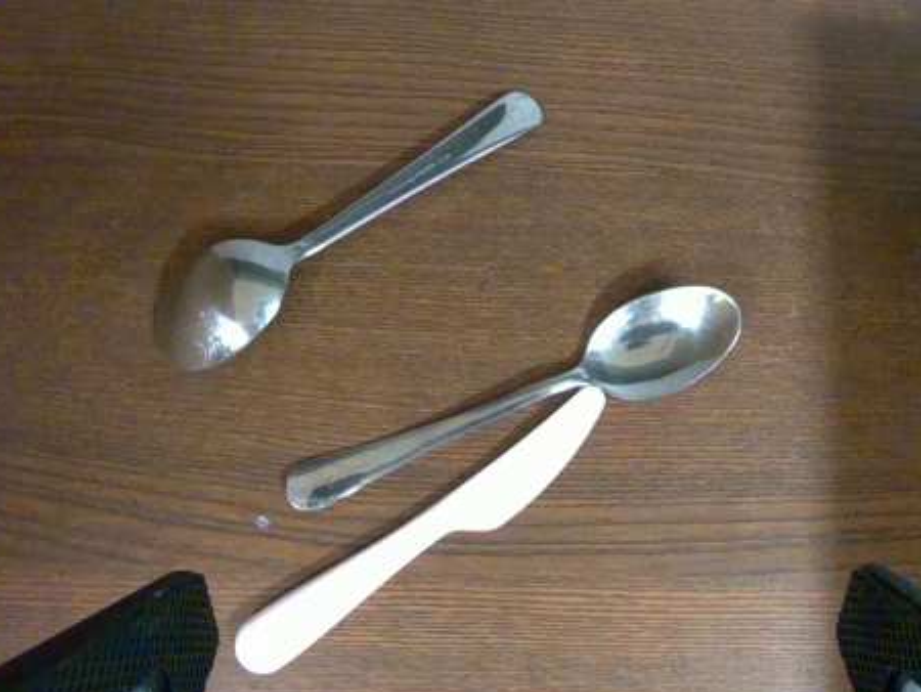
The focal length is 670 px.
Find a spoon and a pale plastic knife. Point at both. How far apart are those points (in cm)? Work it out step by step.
Spoon: pixel (668, 334), depth: about 27.8 cm
Pale plastic knife: pixel (477, 508), depth: about 27.0 cm
Difference across the image: about 10.6 cm
Depth difference = 27.8 - 27.0 = 0.8 cm
Distance = sqrt(difference across the image^2 + depth difference^2) = sqrt(10.6^2 + 0.8^2) = 10.6 cm
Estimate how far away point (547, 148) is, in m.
0.290
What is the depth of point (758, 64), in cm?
29.9
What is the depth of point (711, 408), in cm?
28.1
